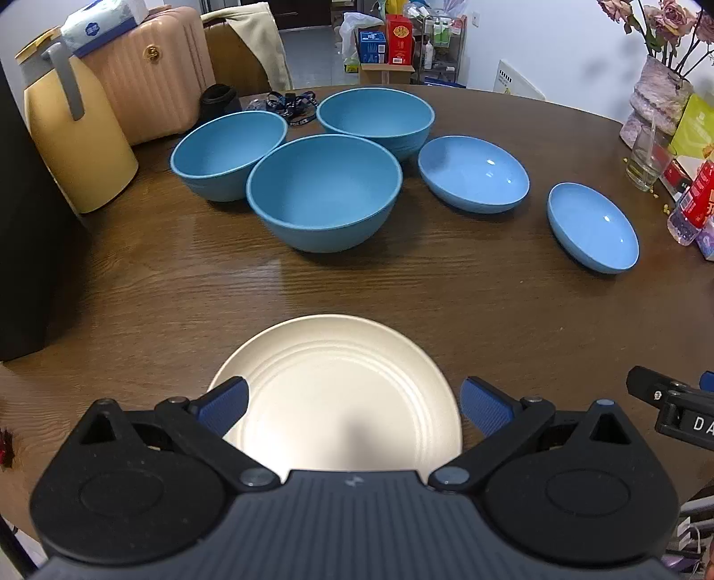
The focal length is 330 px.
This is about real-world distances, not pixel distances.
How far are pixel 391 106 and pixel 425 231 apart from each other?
21.3 centimetres

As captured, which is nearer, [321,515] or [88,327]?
[321,515]

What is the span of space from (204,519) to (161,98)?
0.601m

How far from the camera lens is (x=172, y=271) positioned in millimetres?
334

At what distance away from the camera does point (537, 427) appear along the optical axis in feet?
0.245

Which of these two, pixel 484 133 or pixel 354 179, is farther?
pixel 484 133

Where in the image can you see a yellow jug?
[76, 130]

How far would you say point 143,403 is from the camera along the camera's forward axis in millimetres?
256

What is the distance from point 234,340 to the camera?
0.954 feet

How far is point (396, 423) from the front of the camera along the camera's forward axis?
0.797ft

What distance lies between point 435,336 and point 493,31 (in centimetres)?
170.0

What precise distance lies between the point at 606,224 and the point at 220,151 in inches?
21.01

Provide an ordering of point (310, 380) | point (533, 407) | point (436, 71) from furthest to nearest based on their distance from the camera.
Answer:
point (436, 71)
point (310, 380)
point (533, 407)

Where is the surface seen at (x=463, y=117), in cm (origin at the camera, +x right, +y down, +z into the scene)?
(18.7, -31.2, 49.7)

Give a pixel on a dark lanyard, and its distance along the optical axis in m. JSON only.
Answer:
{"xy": [290, 105], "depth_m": 0.495}

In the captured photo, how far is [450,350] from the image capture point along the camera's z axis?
11.11 inches

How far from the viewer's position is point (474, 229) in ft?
1.167

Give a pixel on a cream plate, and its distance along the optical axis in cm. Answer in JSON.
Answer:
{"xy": [344, 384], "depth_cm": 25.9}

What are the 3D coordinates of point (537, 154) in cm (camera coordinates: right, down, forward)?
(29.4, -23.1, 44.5)

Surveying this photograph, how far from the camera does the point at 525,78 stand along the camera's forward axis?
1.018 metres
